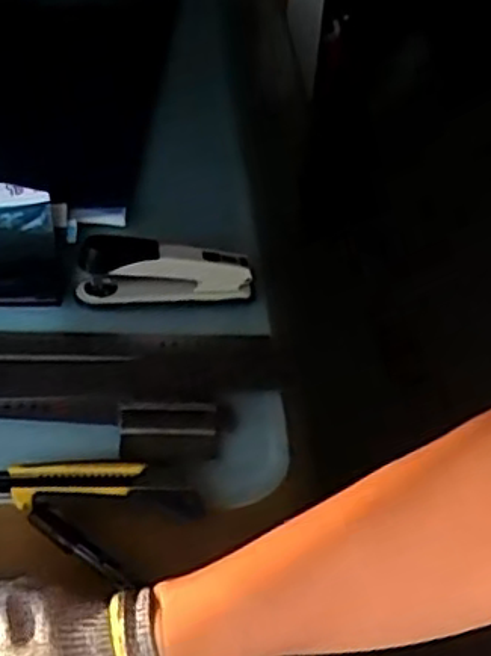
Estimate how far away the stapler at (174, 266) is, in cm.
73.5
